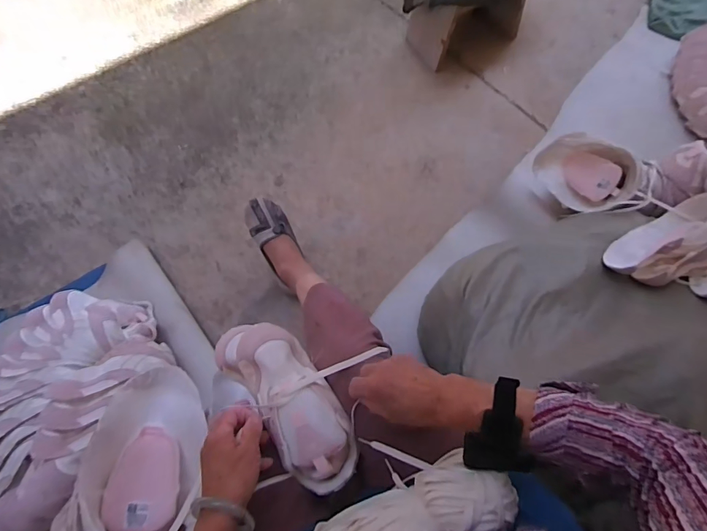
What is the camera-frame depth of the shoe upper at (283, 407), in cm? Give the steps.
Edge pixels: (239, 325), (344, 485)
Actual span across the line of sight ≈ 25.0 cm
Apparent span = √((344 − 239)² + (485 − 325)²) = 191 px
Focal length ≈ 410 px
Distance = focal length × actual span / apparent span = 410 × 25.0 / 191 = 53.7 cm
